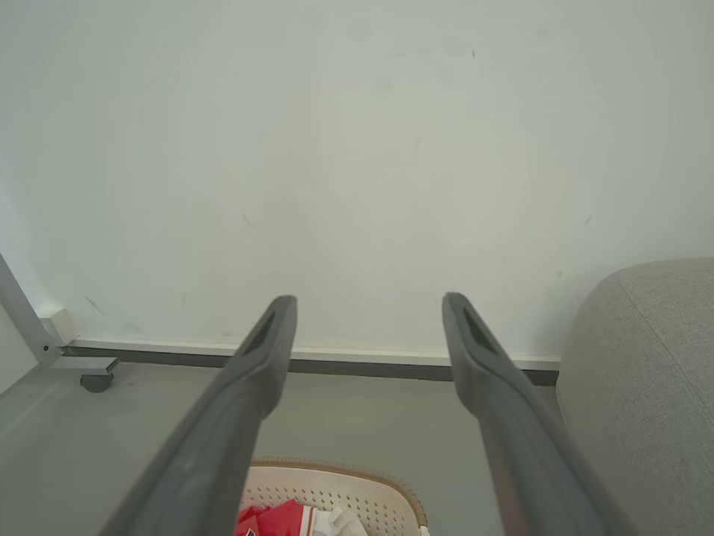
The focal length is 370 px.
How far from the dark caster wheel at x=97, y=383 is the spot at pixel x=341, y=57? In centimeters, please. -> About 86.4 centimeters.
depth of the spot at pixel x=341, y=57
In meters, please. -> About 0.524 meters.
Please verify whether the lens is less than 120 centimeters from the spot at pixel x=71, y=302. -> Yes.
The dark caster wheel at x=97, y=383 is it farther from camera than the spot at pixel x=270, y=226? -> Yes.
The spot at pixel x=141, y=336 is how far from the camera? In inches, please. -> About 35.1 inches.
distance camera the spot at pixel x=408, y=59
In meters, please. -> About 0.504 meters.
